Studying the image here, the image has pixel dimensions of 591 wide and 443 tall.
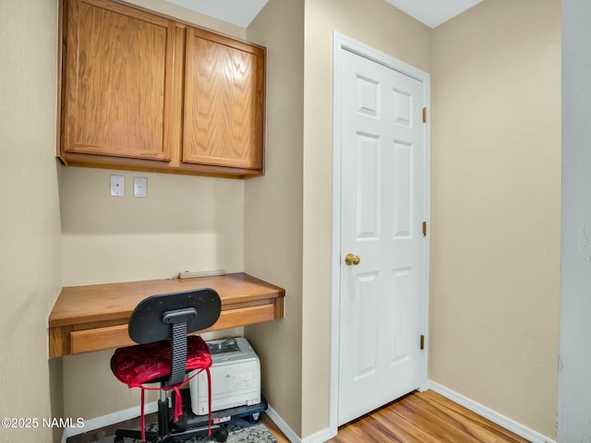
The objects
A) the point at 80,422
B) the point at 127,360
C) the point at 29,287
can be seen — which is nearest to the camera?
the point at 29,287

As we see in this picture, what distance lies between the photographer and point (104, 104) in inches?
60.5

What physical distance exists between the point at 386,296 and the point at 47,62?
2.06m

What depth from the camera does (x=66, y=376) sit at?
1694 millimetres

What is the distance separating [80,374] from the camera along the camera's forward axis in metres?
1.73

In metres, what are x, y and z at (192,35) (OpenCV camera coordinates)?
(-0.59, -1.06, 1.73)

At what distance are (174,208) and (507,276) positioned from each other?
211 cm

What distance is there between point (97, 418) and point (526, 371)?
2.46 meters

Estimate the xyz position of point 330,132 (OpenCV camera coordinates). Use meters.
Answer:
(0.19, -0.50, 1.69)

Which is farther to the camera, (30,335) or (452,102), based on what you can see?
(452,102)

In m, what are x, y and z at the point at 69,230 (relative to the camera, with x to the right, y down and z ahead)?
(-1.28, 0.05, 1.72)

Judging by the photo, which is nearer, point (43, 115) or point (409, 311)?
point (43, 115)

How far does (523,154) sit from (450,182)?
45 cm

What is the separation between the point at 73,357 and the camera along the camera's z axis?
1.72 metres

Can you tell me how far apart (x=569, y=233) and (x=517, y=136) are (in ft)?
5.67

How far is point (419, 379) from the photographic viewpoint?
7.05ft

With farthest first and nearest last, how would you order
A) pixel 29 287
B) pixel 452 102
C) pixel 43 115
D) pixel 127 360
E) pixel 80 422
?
pixel 452 102, pixel 80 422, pixel 127 360, pixel 43 115, pixel 29 287

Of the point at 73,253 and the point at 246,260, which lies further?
the point at 246,260

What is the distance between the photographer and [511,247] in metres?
1.77

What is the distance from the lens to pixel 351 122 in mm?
1776

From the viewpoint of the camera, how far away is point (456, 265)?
80.7 inches

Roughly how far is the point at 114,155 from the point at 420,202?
1.92m

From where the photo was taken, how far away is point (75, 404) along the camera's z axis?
1711mm
